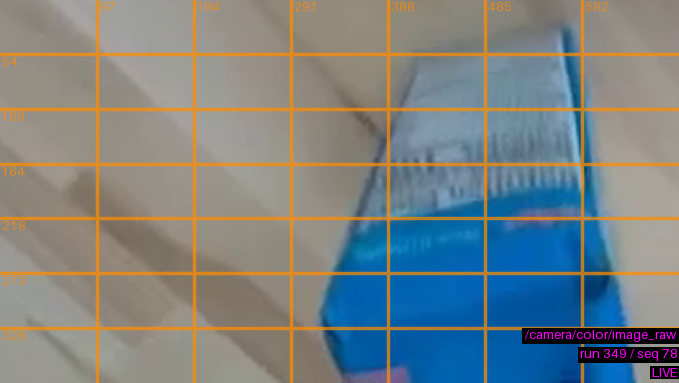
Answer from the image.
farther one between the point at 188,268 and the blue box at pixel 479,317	point at 188,268
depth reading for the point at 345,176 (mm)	233
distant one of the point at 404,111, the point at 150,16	point at 150,16
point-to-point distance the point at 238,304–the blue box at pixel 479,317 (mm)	161
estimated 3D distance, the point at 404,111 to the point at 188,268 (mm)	108
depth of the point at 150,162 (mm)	243
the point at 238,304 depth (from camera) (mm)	257
